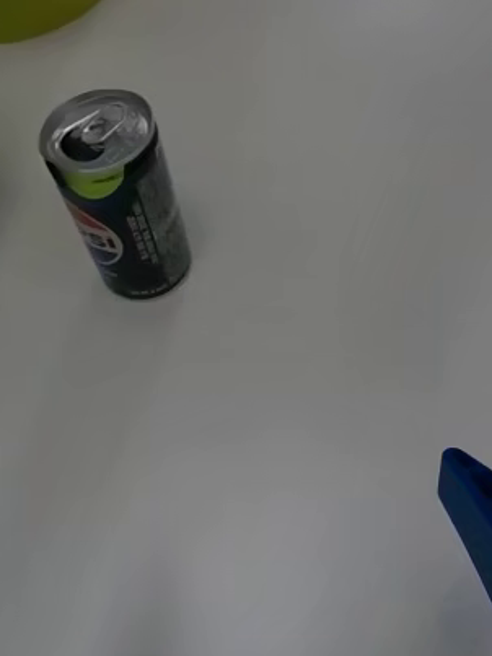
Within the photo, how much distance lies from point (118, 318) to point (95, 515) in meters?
0.104

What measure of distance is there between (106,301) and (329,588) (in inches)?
7.21

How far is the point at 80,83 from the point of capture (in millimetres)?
448

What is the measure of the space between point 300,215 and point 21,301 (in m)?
0.166

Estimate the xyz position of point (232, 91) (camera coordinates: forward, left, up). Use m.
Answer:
(0.423, 0.009, 0.160)

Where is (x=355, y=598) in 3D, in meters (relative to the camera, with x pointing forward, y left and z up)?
(0.267, -0.044, -0.109)

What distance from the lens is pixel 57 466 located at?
0.307 metres

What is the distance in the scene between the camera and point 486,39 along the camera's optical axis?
422 millimetres

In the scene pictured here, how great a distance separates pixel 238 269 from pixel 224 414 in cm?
8.4

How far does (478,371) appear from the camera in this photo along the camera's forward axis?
309 mm

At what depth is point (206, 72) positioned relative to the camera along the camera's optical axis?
437 millimetres

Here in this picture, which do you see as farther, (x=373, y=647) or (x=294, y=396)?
(x=294, y=396)

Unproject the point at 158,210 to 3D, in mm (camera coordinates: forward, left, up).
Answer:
(297, 41, 55)

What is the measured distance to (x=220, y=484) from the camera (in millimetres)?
294

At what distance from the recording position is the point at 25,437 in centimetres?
31.6

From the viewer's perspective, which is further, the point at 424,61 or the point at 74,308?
the point at 424,61

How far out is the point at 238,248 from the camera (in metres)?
0.358

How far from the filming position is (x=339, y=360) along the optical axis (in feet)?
1.045

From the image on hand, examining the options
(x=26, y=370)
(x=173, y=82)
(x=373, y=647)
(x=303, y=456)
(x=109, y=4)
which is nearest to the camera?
(x=373, y=647)

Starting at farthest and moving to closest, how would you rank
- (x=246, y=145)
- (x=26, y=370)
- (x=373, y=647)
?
(x=246, y=145), (x=26, y=370), (x=373, y=647)

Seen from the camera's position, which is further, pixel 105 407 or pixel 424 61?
pixel 424 61

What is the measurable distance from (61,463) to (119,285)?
0.095m

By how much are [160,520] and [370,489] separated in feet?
0.308
